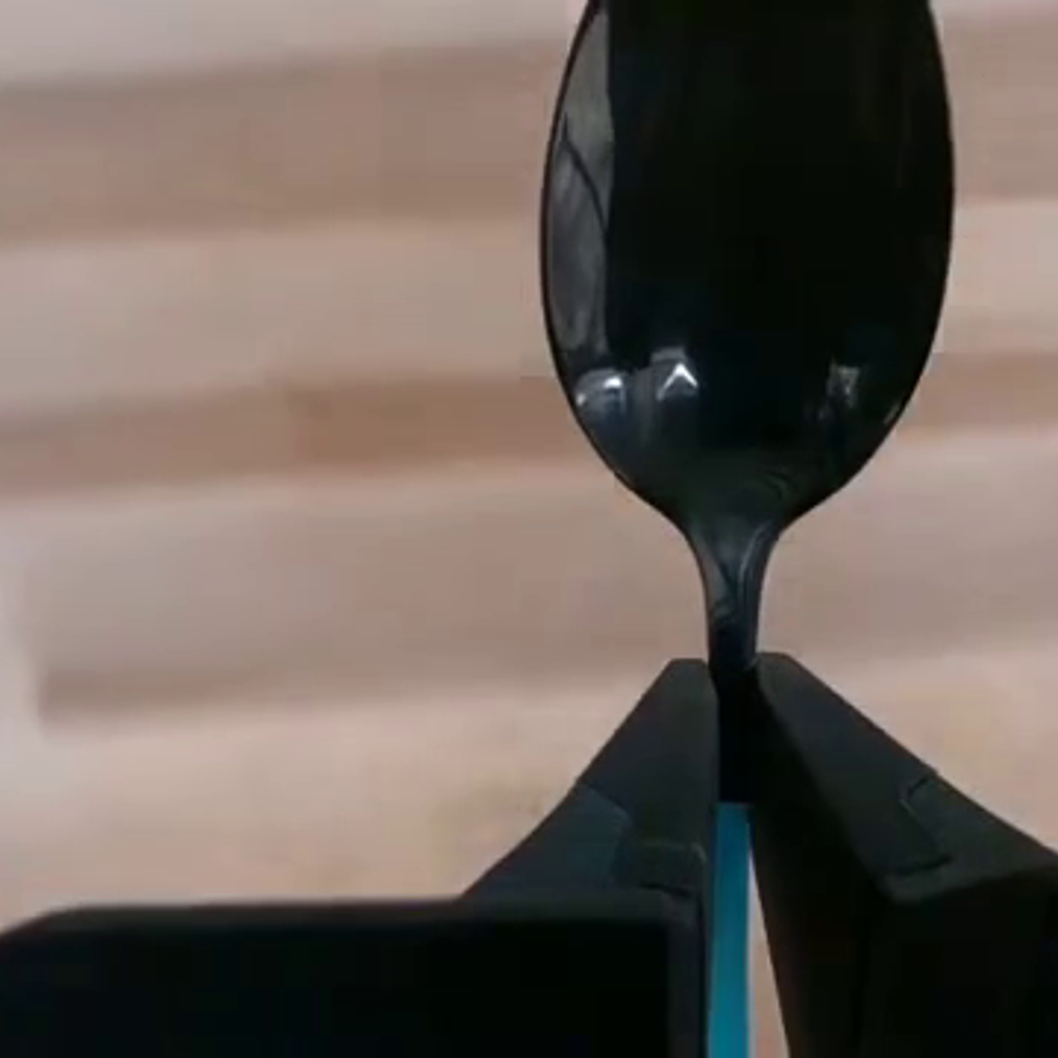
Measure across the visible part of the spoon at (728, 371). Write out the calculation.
Actual size ≈ 3.7 cm
Edge pixels: (556, 371), (921, 371)
Size in the image = 921 − 556 = 365 px
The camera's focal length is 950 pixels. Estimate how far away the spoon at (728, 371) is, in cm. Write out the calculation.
Distance = focal length × actual size ÷ size in the image = 950 × 3.7 ÷ 365 = 9.6 cm
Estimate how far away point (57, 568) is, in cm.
17.0
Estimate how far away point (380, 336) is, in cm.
17.2
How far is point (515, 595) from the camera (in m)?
0.18
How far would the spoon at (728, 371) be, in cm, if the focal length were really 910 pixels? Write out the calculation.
Distance = focal length × actual size ÷ size in the image = 910 × 3.7 ÷ 365 = 9.2 cm
